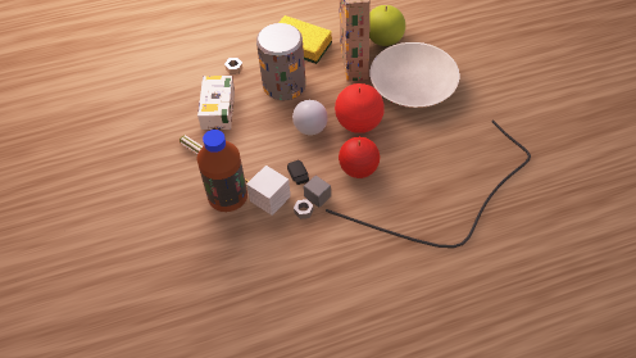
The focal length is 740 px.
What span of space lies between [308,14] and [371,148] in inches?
15.11

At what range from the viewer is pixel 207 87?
1.25m

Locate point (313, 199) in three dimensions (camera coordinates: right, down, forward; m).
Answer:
(-0.007, 0.031, 1.131)

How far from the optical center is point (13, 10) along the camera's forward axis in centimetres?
143.2

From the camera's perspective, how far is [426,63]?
1300mm

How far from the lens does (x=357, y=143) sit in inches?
44.66

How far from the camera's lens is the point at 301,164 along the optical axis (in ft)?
3.85

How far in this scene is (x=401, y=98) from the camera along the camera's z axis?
49.65 inches

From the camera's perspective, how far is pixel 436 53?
129.3cm

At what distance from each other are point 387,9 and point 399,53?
0.254 feet

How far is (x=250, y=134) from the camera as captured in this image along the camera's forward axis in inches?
48.45

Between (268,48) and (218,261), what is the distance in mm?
348

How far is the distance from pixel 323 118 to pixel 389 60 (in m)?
0.19

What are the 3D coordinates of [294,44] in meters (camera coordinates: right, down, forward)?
(-0.037, -0.213, 1.195)
